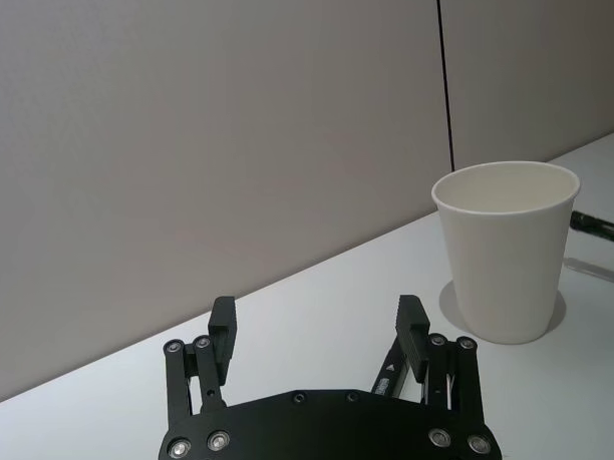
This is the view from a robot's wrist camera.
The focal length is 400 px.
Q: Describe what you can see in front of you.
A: A plain white cup stands upright on a white surface, with a pale wall or panel behind it. A dark pen-like object lies partly hidden behind one of your black gripper fingers, and another dark, slender object pokes in at the right edge of the view.
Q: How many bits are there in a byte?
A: Eight bits
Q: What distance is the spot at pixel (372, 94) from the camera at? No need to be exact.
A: I'd estimate 42 cm.
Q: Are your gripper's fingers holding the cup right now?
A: No, the cup is standing on the table outside your gripper.
